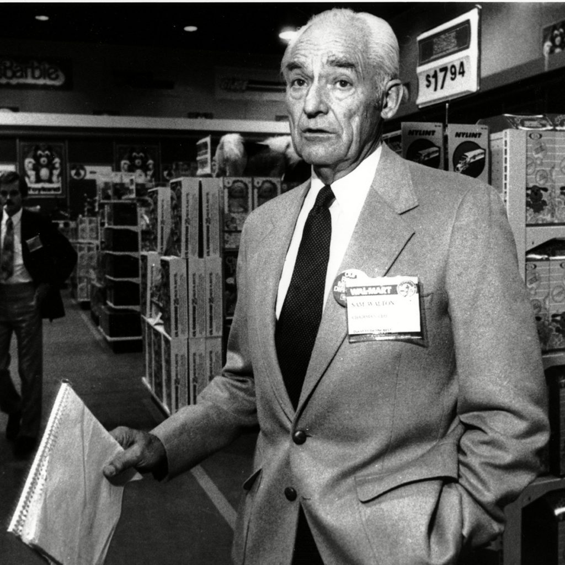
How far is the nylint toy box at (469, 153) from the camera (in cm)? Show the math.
Opposite edges: (474, 124), (474, 178)
Actual size ≈ 18.0 cm
Apparent size = 178 - 124 = 54 px
Focal length ≈ 670 px
Depth = focal length · actual size / apparent size = 670 · 18.0 / 54 = 223.3 cm
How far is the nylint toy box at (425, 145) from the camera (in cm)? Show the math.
Opposite edges: (426, 122), (426, 166)
Actual size ≈ 15.0 cm
Apparent size = 166 - 122 = 44 px
Depth = focal length · actual size / apparent size = 670 · 15.0 / 44 = 228.4 cm
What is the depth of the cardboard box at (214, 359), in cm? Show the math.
Opposite edges: (212, 337), (213, 378)
Actual size ≈ 33.4 cm
Apparent size = √((213 - 212)² + (378 - 337)²) = 41 px
Depth = focal length · actual size / apparent size = 670 · 33.4 / 41 = 545.8 cm
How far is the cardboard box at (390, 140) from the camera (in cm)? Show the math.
Opposite edges: (400, 129), (400, 155)
Actual size ≈ 9.0 cm
Apparent size = 155 - 129 = 26 px
Depth = focal length · actual size / apparent size = 670 · 9.0 / 26 = 231.9 cm
